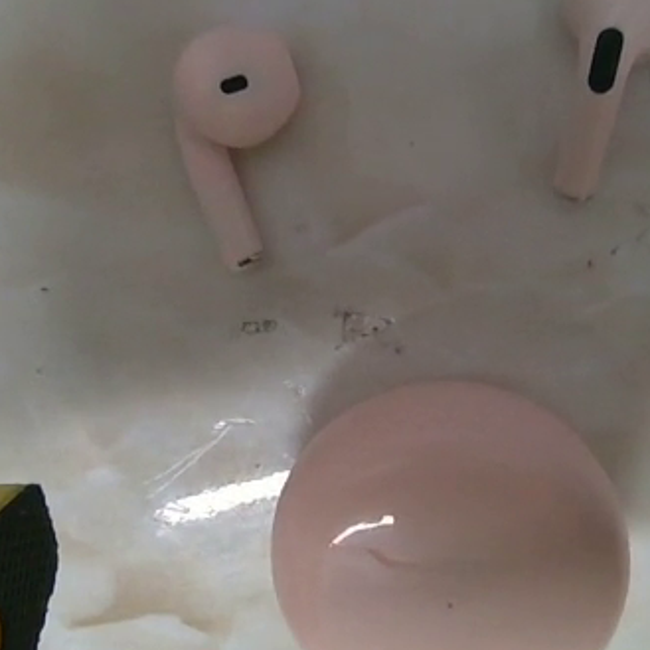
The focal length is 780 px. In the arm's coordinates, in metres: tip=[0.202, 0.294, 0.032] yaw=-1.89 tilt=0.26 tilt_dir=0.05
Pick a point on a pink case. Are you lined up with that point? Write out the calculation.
Pink case: at (451, 538)
Going straight down, the gripper lands at: (374, 473)
Offset right in the image ≈ 0.010 m
Offset up in the image ≈ -0.007 m
Image right, in the arm's axes = (cos(yaw), sin(yaw)) = (cos(-1.89), sin(-1.89)) = (-0.314, -0.949)
Image up, in the arm's axes = (-sin(yaw), cos(yaw)) = (0.949, -0.314)
Move = offset right × image right + offset up × image up = 0.010 × (-0.314, -0.949) + (-0.007) × (0.949, -0.314) = (-0.010, -0.007) m
New position = tip + move = (0.202, 0.294) + (-0.010, -0.007) = (0.192, 0.287) m
Distance to move = √((-0.010)² + (-0.007)²) = 0.012 m
Lined up (within 0.02 m)? 0.012 < 0.02, so yes
